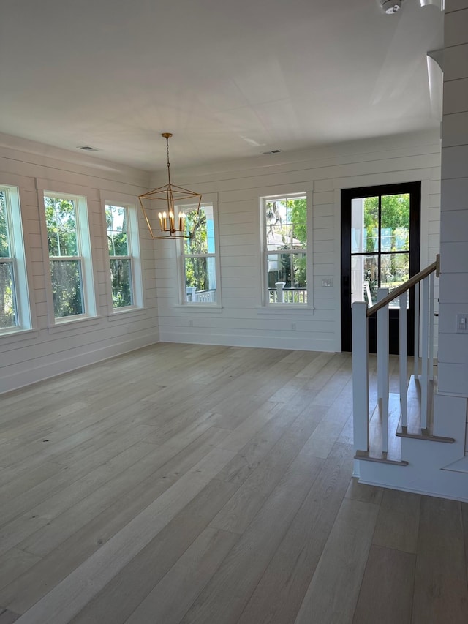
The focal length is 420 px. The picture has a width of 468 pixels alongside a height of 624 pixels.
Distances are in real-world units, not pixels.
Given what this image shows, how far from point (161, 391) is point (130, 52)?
122 inches

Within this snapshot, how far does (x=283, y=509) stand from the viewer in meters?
2.33

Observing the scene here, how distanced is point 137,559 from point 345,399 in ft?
8.48

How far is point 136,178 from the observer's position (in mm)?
6699

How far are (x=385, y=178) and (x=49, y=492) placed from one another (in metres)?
5.14

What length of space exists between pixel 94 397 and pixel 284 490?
8.53 feet

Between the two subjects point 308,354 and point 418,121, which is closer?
point 418,121

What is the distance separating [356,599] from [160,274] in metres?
6.03

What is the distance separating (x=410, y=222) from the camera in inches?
217

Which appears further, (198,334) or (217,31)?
(198,334)

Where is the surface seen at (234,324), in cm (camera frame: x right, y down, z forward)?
(1, 20, 674)

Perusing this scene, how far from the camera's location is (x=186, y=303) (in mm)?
7133

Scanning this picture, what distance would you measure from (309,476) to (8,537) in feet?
5.62

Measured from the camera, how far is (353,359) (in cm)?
255

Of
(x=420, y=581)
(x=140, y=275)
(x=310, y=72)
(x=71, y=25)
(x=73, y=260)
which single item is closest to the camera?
(x=420, y=581)

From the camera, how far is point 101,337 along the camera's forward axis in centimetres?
610

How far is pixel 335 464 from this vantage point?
2.79m

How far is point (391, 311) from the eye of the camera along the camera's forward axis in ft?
18.8

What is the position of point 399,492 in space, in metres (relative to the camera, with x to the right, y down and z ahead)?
(0.96, 1.04, 2.44)

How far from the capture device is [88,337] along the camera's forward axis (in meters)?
5.88

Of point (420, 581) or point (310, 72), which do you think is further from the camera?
point (310, 72)

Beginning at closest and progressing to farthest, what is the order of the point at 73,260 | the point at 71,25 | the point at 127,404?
the point at 71,25 → the point at 127,404 → the point at 73,260

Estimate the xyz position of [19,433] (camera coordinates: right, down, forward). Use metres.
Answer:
(-1.79, 1.01, 3.53)
